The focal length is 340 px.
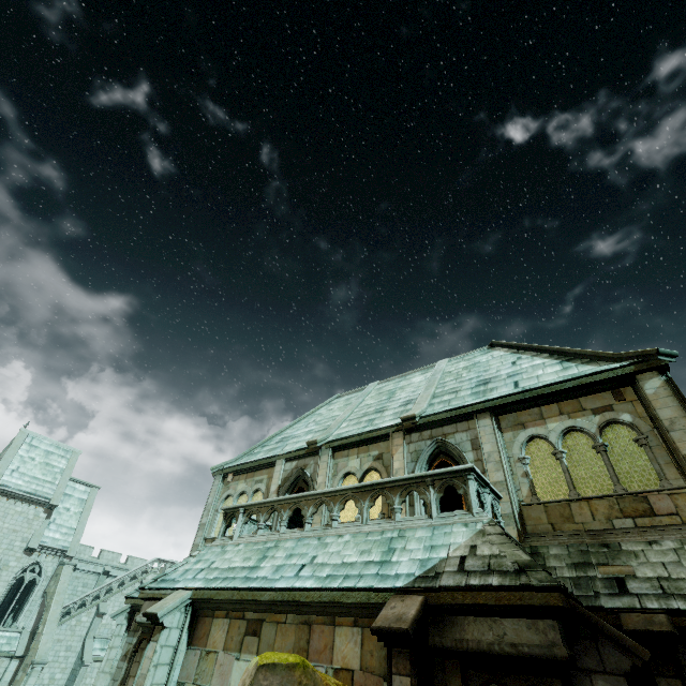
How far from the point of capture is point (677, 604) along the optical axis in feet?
19.4

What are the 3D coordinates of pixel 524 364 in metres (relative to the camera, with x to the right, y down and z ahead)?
(7.01, 0.85, 13.23)

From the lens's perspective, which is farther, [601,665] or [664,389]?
[664,389]

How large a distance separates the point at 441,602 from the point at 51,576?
38.3 meters

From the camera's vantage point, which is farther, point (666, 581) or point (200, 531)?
point (200, 531)

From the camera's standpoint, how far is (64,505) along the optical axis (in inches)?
1277

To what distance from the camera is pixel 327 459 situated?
1399 centimetres

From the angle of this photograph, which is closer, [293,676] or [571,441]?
[293,676]

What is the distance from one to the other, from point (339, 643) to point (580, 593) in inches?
192

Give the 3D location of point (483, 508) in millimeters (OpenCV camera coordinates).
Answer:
(3429, 4028, 8344)

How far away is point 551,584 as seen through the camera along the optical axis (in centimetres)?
520

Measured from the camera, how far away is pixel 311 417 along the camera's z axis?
67.1 feet

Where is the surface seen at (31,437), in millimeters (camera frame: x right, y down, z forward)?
(-29447, 8971, 32438)

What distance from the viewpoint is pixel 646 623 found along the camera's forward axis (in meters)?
5.81

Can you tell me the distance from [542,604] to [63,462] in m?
42.1

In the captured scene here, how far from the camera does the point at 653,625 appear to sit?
5734mm

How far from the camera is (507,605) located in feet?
17.8

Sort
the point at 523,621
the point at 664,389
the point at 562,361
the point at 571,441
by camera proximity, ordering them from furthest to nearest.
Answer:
the point at 571,441, the point at 562,361, the point at 664,389, the point at 523,621

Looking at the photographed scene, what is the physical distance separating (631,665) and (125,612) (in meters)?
16.9

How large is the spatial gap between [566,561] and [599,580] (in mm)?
731

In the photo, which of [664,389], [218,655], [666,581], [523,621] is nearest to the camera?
[523,621]

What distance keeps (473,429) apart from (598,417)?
337 cm

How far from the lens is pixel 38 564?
28.8m
